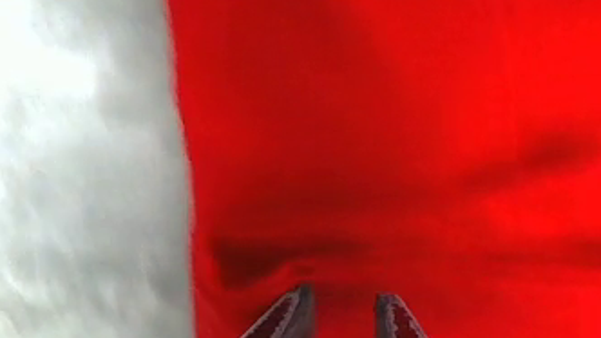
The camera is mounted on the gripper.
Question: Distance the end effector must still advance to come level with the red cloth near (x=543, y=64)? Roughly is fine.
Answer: 5 centimetres

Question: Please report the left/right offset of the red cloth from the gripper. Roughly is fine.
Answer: 5 centimetres right

